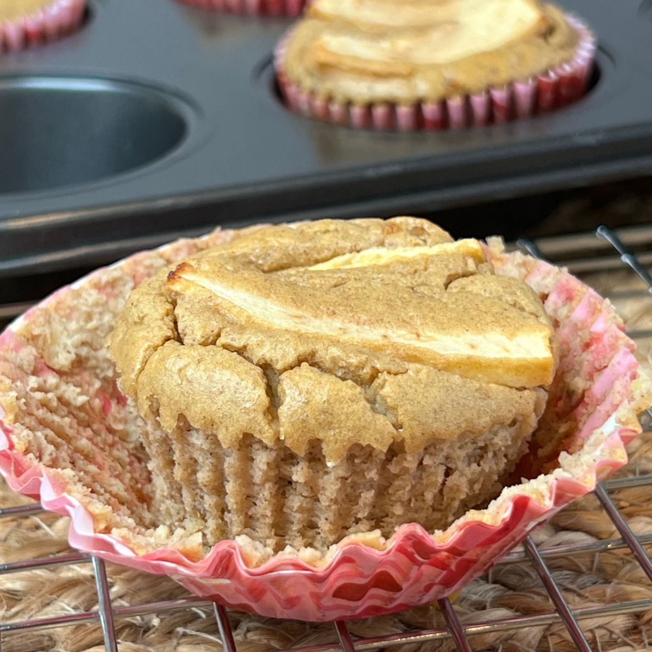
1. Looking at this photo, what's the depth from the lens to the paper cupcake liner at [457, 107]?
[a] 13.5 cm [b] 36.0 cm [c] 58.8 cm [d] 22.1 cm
b
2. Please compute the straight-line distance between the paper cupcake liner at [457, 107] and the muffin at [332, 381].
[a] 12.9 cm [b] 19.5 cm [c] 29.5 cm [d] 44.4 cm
a
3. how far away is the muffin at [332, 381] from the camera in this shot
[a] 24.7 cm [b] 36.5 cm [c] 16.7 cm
a
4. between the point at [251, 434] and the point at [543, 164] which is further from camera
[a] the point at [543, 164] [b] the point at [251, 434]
a
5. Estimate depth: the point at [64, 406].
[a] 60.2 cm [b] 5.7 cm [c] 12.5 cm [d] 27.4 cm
d
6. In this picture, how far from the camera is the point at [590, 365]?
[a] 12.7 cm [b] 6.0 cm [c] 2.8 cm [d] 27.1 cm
d
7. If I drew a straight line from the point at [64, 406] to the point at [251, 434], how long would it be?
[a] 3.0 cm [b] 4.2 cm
b
